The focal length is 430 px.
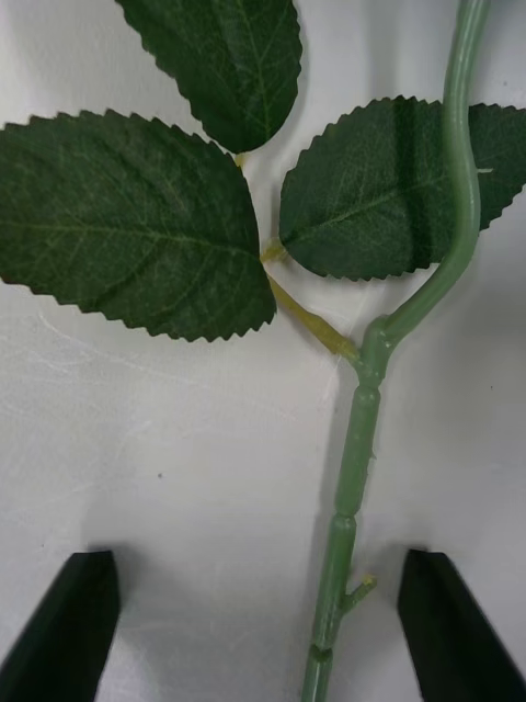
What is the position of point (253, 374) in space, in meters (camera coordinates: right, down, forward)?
(-0.002, 0.005, 0.097)

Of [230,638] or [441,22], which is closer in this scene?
[441,22]

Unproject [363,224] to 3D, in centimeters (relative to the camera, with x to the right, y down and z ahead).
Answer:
(2.1, -2.6, 8.6)

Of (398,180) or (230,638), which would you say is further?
(230,638)

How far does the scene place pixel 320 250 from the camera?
0.289ft

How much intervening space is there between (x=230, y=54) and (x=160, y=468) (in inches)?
3.41

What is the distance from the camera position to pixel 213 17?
0.074 meters

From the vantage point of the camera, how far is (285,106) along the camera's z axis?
0.276ft

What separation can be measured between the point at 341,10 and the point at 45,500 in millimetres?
125

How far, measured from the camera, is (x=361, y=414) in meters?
0.097

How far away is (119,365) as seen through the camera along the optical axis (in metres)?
0.096

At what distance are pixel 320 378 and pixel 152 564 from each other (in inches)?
2.39

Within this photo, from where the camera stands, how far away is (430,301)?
9.2 cm

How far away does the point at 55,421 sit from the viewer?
0.098 meters

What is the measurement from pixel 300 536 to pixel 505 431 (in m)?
0.054

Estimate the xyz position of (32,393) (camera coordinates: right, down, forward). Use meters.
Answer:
(-0.052, 0.010, 0.097)

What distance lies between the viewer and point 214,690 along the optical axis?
0.109 m

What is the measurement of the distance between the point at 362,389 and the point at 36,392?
0.074 m

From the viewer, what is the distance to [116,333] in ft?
0.313

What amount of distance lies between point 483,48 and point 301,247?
5.5 centimetres
